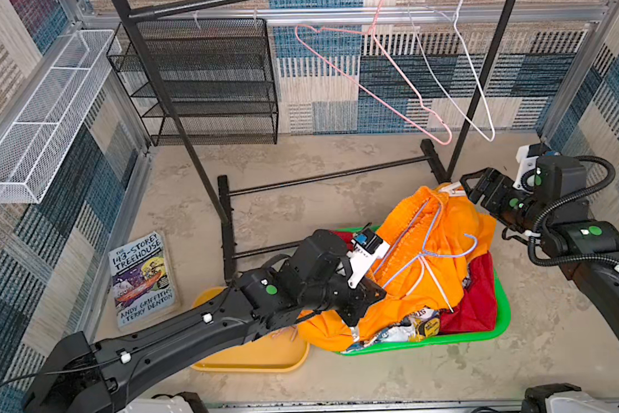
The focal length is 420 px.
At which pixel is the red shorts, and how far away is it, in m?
(473, 306), 0.833 m
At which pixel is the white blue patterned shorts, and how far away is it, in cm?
(425, 321), 79.7 cm
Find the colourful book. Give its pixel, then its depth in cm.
(142, 285), 92.1 cm
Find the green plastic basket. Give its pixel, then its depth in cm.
(445, 338), 80.6 cm
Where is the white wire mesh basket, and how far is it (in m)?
(78, 69), 0.909 m
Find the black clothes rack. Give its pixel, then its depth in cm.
(223, 210), 98.8 cm
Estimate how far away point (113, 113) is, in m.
1.13
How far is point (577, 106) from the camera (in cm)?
112.0
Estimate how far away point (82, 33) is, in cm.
93.3
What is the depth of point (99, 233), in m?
1.04
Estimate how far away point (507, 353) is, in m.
0.85
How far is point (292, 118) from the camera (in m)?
1.22
